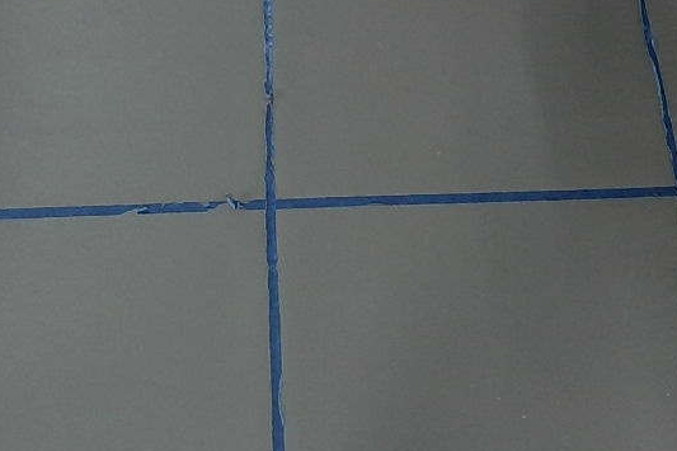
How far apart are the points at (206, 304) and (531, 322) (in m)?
0.295
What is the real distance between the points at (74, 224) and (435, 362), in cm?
35.2
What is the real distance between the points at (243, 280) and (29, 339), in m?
0.193
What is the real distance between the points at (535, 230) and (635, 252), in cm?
9.6
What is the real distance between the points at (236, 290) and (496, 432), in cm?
25.7
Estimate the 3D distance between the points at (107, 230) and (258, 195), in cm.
14.3
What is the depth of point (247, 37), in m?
0.907
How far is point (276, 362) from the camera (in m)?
0.775
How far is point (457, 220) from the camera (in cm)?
83.5
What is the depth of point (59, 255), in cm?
80.7
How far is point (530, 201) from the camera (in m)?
0.846
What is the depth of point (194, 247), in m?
0.814
